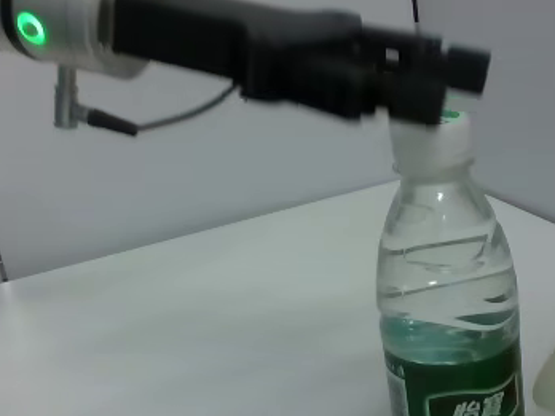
Based on this photo, what's the distance between the spot at (488, 169) and the spot at (50, 104) (inches)?
Answer:
14.5
hey which is further back, the spot at (50, 104) or the spot at (27, 407)
Answer:
spot at (50, 104)
Find the depth of the spot at (413, 257). In inches, please.
Answer:
15.0
quick check: the spot at (369, 136) or the spot at (314, 333) closer to cam?
Answer:
spot at (314, 333)
distance from camera to the spot at (488, 169) (inches)?
Answer:
32.4
what is distance of the spot at (58, 392) to the camera
In inches, please.
Answer:
23.8
Tell me the distance between the spot at (369, 136) and the spot at (413, 257). In inches, please.
Answer:
20.4
